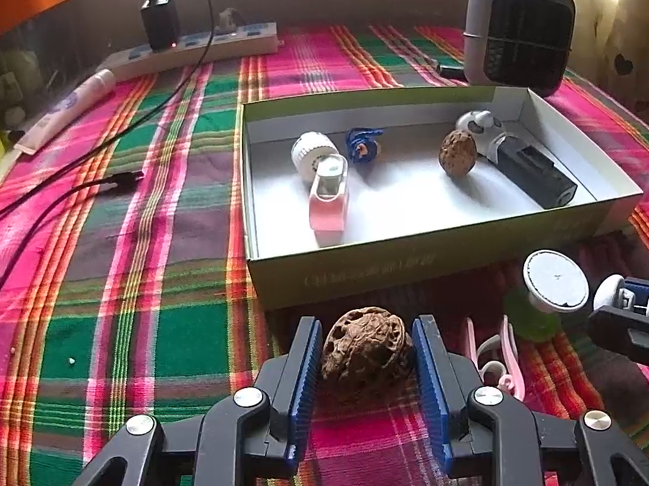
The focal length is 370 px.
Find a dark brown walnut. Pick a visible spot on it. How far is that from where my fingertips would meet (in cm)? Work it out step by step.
Where the fingertips would meet: pixel (365, 328), depth ≈ 13.1 cm
Dark brown walnut: pixel (456, 152), depth ≈ 22.1 cm
Ahead = object depth - fingertip depth = 22.1 - 13.1 = 9.0 cm
Right of the fingertips ≈ 5.7 cm
Down from the fingertips ≈ -8.5 cm
Total distance = √(ahead² + right² + down²) = √(9.0² + 5.7² + (-8.5)²) = 13.6 cm
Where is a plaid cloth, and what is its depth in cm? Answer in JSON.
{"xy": [129, 308], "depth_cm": 15.7}
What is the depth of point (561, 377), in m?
0.143
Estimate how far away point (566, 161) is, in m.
0.260
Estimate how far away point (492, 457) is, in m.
0.060
